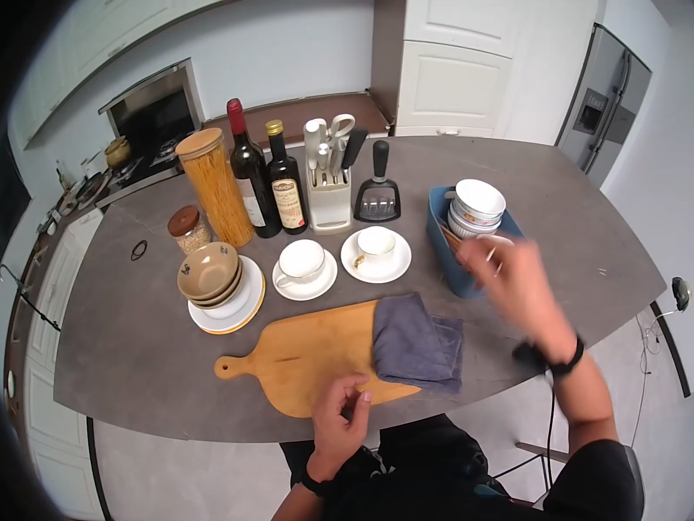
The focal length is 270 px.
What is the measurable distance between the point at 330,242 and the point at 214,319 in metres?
0.300

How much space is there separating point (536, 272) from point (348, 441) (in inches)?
12.55

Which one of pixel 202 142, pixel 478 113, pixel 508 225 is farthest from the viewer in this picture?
pixel 478 113

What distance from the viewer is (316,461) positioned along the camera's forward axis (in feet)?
1.009

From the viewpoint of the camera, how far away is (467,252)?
0.294 m

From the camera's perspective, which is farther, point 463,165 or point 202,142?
point 463,165

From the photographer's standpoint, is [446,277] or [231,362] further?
[446,277]

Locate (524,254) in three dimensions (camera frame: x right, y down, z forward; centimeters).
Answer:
(19.4, -0.8, 24.8)

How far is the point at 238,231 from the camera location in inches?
23.31

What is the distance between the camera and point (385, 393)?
1.263 ft

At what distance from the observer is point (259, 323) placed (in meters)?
0.483

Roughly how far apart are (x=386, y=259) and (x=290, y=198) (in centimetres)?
23.4

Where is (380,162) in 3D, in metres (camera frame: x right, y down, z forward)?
(0.065, -0.202, 0.525)

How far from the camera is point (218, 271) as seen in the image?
469mm

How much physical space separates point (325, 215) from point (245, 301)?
0.251 meters

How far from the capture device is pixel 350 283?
52.3cm

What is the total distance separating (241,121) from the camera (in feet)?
1.377

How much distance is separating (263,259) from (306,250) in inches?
5.72

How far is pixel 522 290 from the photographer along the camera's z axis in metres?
0.243

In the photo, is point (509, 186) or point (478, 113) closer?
point (509, 186)

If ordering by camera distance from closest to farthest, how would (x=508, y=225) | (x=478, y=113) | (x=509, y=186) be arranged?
(x=508, y=225) → (x=509, y=186) → (x=478, y=113)

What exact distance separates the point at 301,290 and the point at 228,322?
161 mm

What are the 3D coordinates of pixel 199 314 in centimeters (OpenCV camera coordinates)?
(-30.9, 10.8, 48.8)
